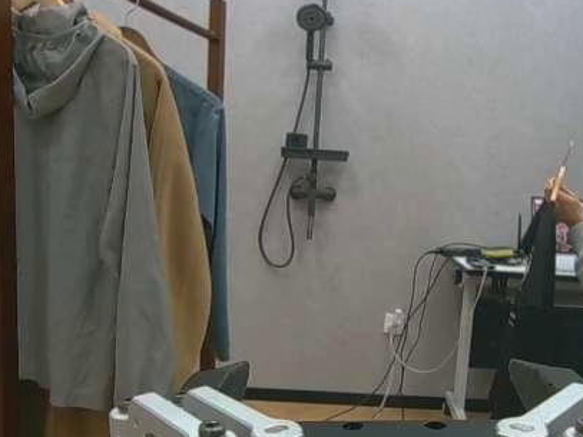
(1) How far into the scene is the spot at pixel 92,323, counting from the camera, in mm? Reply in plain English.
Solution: The distance from the camera to the spot at pixel 92,323 is 992 mm.
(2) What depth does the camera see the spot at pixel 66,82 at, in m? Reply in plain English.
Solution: The camera is separated from the spot at pixel 66,82 by 0.968 m.
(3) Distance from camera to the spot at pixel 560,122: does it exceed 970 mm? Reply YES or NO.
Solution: YES
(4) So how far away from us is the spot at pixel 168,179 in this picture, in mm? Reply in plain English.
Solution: Measured from the camera, the spot at pixel 168,179 is 1009 mm away.
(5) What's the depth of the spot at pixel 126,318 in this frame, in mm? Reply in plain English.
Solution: Seen from the camera, the spot at pixel 126,318 lies at a depth of 932 mm.
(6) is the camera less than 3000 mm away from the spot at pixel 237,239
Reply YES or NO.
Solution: YES
